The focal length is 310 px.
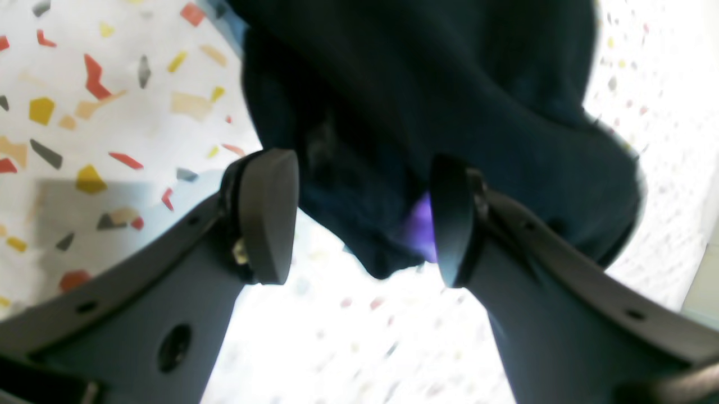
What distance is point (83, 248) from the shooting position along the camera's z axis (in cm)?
14.6

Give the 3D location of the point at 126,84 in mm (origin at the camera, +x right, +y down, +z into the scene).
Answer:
(-110, -56, 144)

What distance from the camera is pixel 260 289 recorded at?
18.5 cm

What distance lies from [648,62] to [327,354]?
41.7 centimetres

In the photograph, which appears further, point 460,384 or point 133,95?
point 460,384

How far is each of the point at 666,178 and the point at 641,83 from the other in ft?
0.406

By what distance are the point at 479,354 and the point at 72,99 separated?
32.2 cm

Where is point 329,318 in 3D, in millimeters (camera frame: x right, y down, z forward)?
(-20, 78, 205)

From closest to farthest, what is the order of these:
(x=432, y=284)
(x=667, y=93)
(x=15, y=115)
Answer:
(x=15, y=115)
(x=432, y=284)
(x=667, y=93)

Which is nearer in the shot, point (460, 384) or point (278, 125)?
point (278, 125)

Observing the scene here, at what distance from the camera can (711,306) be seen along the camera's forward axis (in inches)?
14.98

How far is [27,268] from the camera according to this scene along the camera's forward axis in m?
0.139

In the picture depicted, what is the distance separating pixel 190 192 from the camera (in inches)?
6.32

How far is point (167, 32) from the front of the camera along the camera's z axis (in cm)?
14.8

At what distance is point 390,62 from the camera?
0.159m

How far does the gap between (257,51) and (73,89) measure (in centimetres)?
8.4

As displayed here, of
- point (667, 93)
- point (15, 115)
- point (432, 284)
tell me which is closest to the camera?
point (15, 115)

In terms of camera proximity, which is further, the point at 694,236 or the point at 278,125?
the point at 694,236

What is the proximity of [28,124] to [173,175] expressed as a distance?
59 mm

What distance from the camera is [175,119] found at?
0.504 feet

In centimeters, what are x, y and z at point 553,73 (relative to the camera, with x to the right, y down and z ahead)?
(13.6, -9.0, 21.5)

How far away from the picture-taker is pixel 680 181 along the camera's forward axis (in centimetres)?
36.8

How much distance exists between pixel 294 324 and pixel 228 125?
0.411 feet
